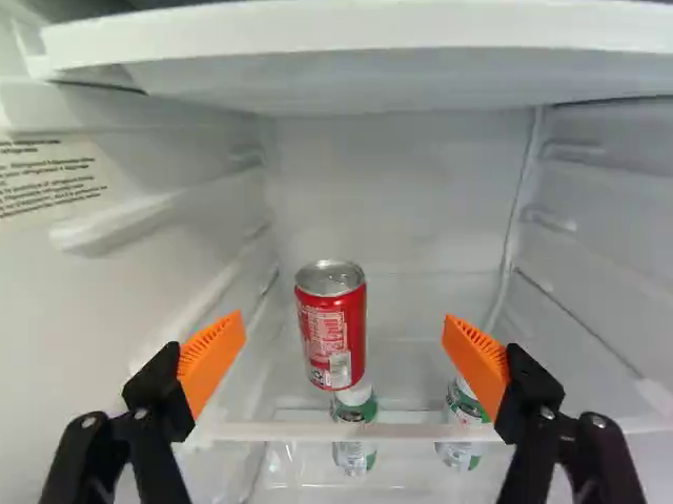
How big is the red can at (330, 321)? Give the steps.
True size ≈ 11.2 cm
Edges: (330, 259), (330, 390)
Apparent size = 390 - 259 = 131 px
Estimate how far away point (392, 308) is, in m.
0.45
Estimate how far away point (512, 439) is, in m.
0.11
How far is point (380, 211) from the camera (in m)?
0.38
